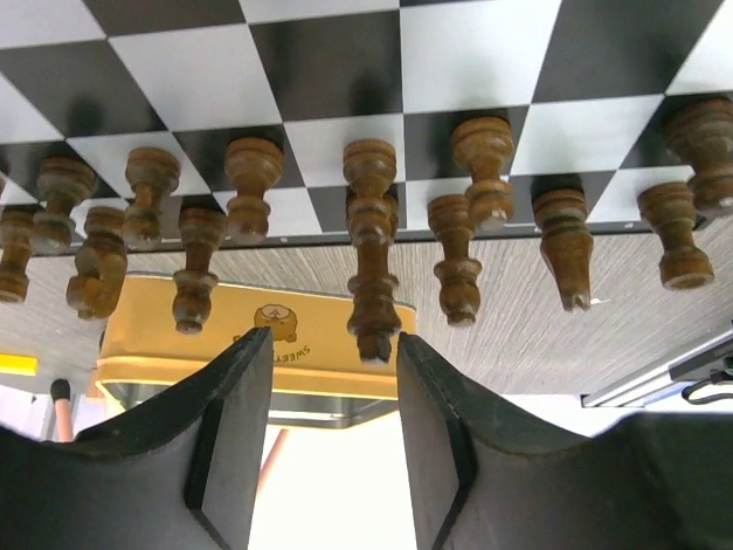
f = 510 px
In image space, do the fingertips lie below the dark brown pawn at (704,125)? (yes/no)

Yes.

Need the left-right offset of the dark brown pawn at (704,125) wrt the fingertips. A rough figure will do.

Right by 9 centimeters.

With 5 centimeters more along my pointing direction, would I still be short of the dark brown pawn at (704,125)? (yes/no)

No.

